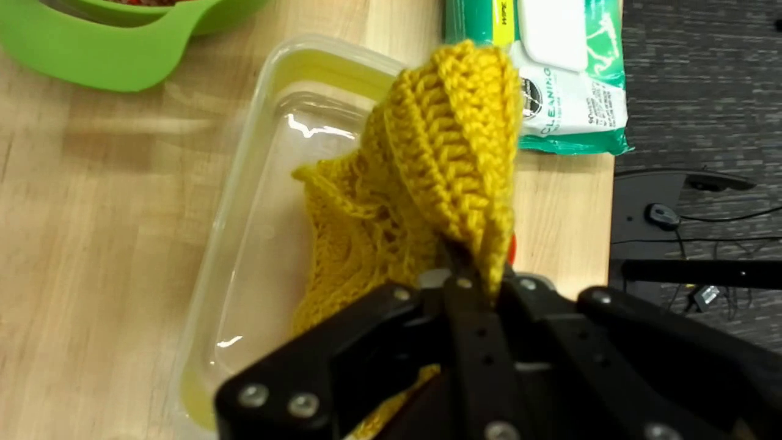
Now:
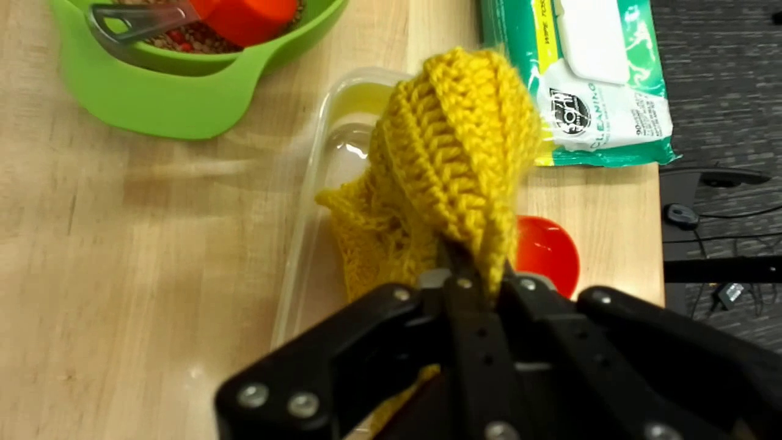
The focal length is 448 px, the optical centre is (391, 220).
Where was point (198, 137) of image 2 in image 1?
[126, 90]
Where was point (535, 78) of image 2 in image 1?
hidden
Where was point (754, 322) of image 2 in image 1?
[726, 326]
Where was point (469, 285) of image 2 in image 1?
on the gripper
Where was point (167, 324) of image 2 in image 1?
[99, 278]
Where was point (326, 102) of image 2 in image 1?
[270, 66]
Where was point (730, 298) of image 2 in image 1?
[705, 301]
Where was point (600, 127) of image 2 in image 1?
[551, 113]
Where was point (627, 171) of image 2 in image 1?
[582, 160]
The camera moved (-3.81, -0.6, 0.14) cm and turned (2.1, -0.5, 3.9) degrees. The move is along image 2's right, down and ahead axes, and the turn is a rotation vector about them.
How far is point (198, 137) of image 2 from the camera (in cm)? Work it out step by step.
In image 1: (126, 90)
Lens distortion: small
With the camera's turn undone = (126, 90) rotated by (-2.1, 0.5, -3.9) degrees = (126, 126)
Shift in x = 126 - 198 = -72 px
Pixels from centre = 126 - 391 = -265 px
Depth = (focal length * move right - pixels from centre * move ahead) / shift = (448 * (-3.81) - (-265) * 0.14) / (-72) = (-1706.88 - (-37.1)) / (-72) = -1669.78 / (-72) = 23.2 cm
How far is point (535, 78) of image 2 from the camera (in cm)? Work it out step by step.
In image 1: hidden, so can't triangulate
Depth ≈ 31.3 cm
